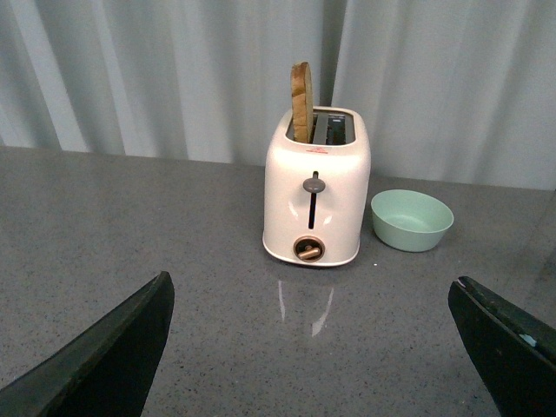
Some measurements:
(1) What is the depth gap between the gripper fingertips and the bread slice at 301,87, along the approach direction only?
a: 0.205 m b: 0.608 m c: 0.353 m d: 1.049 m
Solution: c
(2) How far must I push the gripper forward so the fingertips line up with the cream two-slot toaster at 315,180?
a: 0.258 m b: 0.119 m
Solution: a
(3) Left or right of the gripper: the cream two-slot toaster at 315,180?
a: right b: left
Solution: a
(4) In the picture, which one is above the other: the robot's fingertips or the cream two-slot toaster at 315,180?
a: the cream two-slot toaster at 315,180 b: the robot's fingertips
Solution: a
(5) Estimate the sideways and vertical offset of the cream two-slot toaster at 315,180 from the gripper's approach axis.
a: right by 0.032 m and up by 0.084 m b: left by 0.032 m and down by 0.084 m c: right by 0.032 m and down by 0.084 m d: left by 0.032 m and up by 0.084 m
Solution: c
